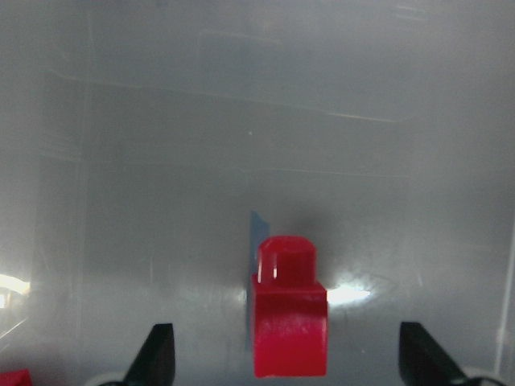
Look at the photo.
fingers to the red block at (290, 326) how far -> around 5 millimeters
